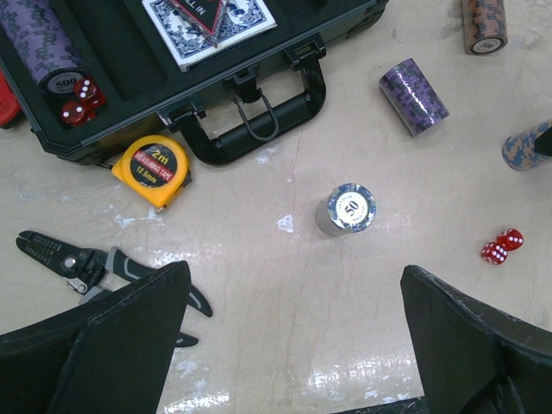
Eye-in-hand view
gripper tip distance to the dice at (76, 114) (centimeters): 26
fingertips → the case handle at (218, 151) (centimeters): 21
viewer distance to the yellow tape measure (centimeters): 33
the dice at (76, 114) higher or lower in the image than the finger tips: higher
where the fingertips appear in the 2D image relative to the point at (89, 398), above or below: above
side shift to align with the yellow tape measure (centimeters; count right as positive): -13
